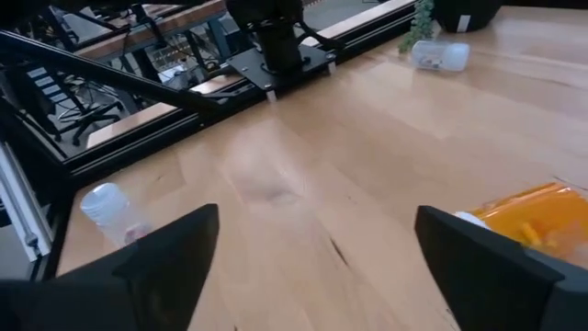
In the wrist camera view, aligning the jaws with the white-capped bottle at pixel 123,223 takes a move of one hundred sixty-eight millimetres to the left and ninety-two millimetres down.
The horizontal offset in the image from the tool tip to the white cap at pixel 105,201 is one hundred seventy-five millimetres to the left.
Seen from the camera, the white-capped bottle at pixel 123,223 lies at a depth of two hundred seventy-two millimetres.
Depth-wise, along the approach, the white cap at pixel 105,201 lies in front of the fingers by one hundred thirty-three millimetres.
